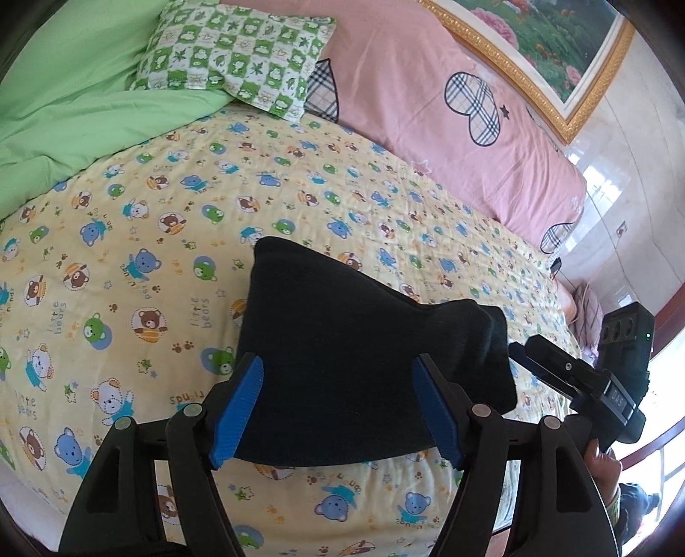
estimated depth of the bedsheet @ (129, 266): 183 millimetres
camera proximity the spot at pixel (190, 397) vs the spot at pixel (179, 423): The spot at pixel (179, 423)
lens-to-spot at pixel (390, 185) distance: 475 millimetres
